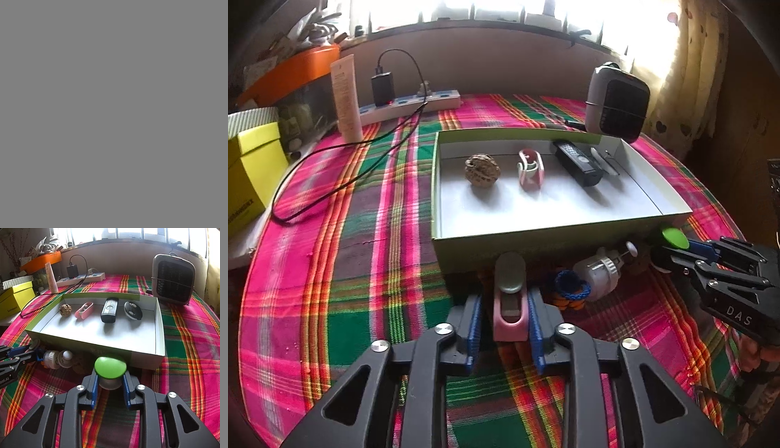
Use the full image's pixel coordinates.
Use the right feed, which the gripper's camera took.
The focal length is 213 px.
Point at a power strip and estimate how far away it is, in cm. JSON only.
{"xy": [407, 105], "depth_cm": 31.4}
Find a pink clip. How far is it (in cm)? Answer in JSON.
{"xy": [509, 303], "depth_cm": 10.5}
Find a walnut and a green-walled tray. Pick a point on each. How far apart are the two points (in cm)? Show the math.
Walnut: at (482, 171), depth ≈ 17.6 cm
Green-walled tray: at (573, 231), depth ≈ 12.5 cm
Difference across the image ≈ 8.0 cm
Depth difference = 17.6 - 12.5 = 5.1 cm
Total distance = √(difference across the image² + depth difference²) = √(8.0² + 5.1²) = 9.5 cm
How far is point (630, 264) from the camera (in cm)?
13.5
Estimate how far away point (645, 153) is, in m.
0.322
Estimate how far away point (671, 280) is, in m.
0.144
